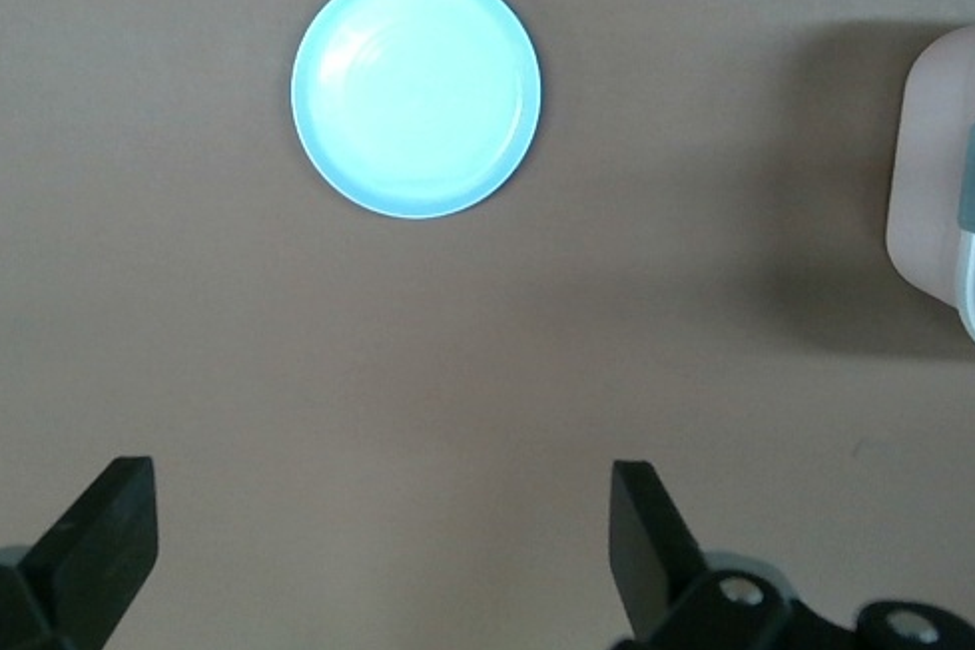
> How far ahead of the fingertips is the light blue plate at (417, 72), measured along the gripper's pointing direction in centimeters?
42.9
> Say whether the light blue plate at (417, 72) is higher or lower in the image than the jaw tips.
higher
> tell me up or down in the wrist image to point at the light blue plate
up
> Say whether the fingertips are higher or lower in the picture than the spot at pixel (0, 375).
lower
